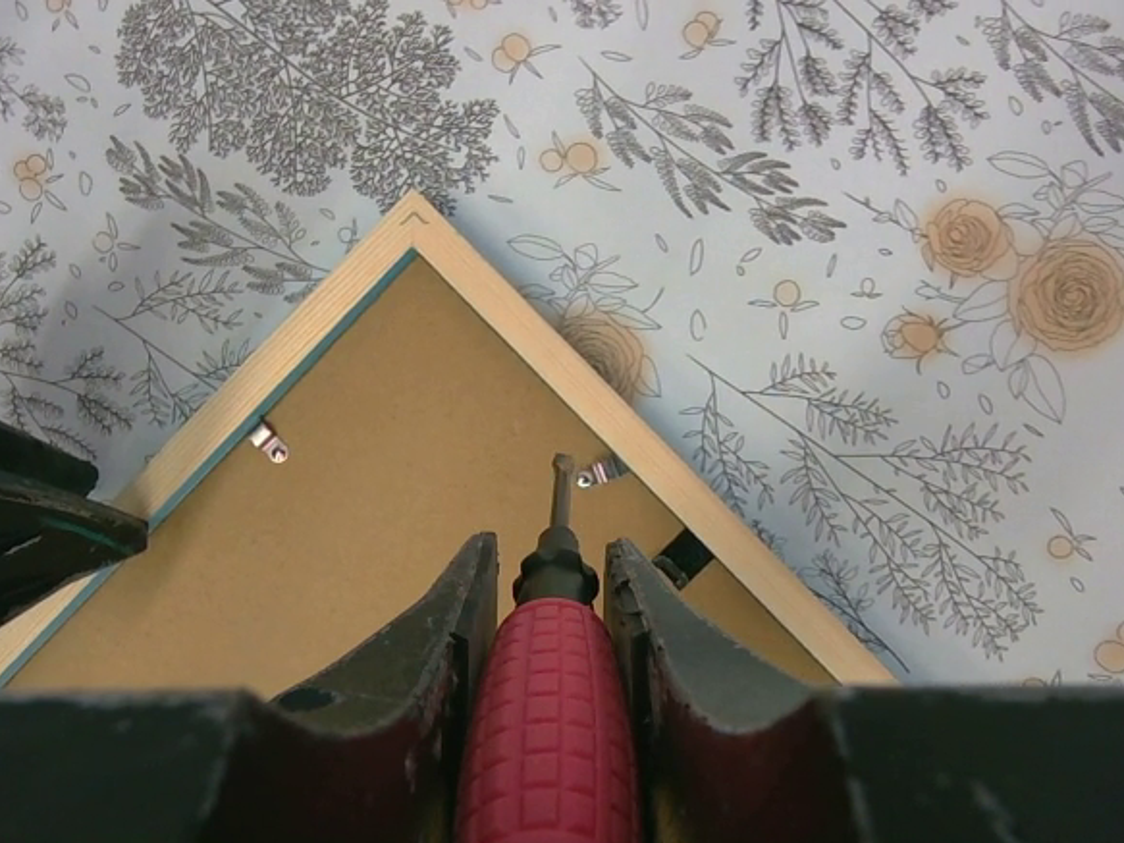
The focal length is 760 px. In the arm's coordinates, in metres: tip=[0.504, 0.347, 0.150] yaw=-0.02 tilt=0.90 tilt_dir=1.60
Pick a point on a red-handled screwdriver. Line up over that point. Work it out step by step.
Red-handled screwdriver: at (550, 815)
Spot straight below the gripper: (550, 554)
Gap right in the picture ≈ 0.004 m
Gap up in the picture ≈ -0.022 m
Picture right, in the arm's axes = (cos(yaw), sin(yaw)) = (cos(-0.02), sin(-0.02)) = (1.000, -0.020)
Picture up, in the arm's axes = (-sin(yaw), cos(yaw)) = (0.020, 1.000)
Move = gap right × picture right + gap up × picture up = 0.004 × (1.000, -0.020) + (-0.022) × (0.020, 1.000) = (0.004, -0.022) m
Target = tip + move = (0.504, 0.347) + (0.004, -0.022) = (0.508, 0.325) m
Length of the move = √(0.004² + (-0.022)²) = 0.022 m
Lined up to begin with (within 0.02 m)? 0.022 ≥ 0.02, so no
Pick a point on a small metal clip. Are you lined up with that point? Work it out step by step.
Small metal clip: at (263, 438)
Spot straight below the gripper: (550, 554)
Gap right in the picture ≈ -0.115 m
Gap up in the picture ≈ 0.031 m
Picture right, in the arm's axes = (cos(yaw), sin(yaw)) = (cos(-0.02), sin(-0.02)) = (1.000, -0.020)
Picture up, in the arm's axes = (-sin(yaw), cos(yaw)) = (0.020, 1.000)
Move = gap right × picture right + gap up × picture up = -0.115 × (1.000, -0.020) + 0.031 × (0.020, 1.000) = (-0.114, 0.033) m
Target = tip + move = (0.504, 0.347) + (-0.114, 0.033) = (0.390, 0.380) m
Length of the move = √((-0.114)² + 0.033²) = 0.119 m
Lined up (within 0.02 m)? 0.119 ≥ 0.02, so no
